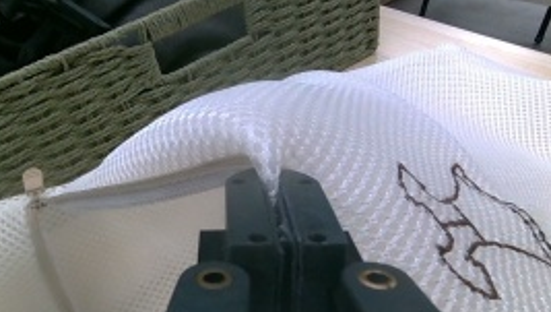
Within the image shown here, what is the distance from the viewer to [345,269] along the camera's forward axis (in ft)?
0.24

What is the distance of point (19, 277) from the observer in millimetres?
135

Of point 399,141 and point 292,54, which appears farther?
point 292,54

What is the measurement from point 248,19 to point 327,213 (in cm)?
28.7

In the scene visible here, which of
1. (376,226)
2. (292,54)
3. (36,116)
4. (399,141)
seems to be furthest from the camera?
(292,54)

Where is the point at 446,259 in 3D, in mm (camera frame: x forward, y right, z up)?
(168, 61, -38)

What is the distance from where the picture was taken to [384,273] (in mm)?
74

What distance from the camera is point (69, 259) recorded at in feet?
0.47

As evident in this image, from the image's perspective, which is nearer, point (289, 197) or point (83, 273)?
point (289, 197)

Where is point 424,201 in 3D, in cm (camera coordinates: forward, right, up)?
(17.9, 5.7, -1.8)

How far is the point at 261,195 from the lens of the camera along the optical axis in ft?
0.32

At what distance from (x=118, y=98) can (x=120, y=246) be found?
0.18 metres

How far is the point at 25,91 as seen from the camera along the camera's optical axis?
0.27m

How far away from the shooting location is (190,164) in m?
0.14

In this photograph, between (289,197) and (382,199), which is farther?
(382,199)

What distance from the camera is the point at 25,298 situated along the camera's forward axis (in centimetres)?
13.3

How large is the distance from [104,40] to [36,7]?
67 mm

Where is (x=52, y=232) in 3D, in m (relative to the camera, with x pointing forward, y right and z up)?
(0.144, -0.076, -0.026)

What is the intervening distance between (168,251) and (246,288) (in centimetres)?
8.8

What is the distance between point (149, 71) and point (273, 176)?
227 millimetres

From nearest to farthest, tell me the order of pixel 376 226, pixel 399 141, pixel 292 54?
pixel 376 226, pixel 399 141, pixel 292 54

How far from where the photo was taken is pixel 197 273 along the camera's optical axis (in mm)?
70

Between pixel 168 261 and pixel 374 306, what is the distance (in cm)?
9.8
